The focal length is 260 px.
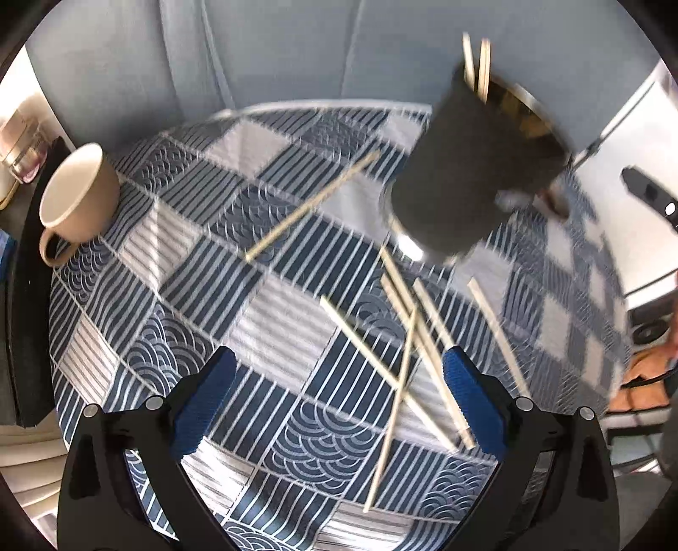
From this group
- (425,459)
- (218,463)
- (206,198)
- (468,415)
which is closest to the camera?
(468,415)

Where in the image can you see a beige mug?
(79, 191)

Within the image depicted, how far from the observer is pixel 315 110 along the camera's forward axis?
28.0 centimetres

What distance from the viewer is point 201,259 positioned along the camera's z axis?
0.193 meters

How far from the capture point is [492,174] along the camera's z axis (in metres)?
0.124

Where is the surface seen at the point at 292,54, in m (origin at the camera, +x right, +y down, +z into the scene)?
(-0.051, -0.237, 0.202)

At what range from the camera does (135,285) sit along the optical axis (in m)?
0.172

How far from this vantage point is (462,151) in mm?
130

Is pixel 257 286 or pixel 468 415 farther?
pixel 257 286

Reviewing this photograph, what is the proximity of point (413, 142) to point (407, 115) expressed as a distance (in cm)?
6.1

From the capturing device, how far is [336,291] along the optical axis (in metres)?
0.206

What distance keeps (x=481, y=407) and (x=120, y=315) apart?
9.84 inches

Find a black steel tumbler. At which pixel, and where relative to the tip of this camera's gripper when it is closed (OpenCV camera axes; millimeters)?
(466, 178), offset (77, -94, 9)

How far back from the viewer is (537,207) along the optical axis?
306 millimetres

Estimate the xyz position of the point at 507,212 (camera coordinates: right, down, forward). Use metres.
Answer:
(0.110, -0.041, 0.143)

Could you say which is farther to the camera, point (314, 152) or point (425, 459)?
point (314, 152)

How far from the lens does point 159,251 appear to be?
7.34 inches

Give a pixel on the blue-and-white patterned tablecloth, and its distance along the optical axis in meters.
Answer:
(271, 314), 0.190 meters

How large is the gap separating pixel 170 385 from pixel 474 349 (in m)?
0.258

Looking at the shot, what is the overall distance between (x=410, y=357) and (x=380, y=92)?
31.6cm
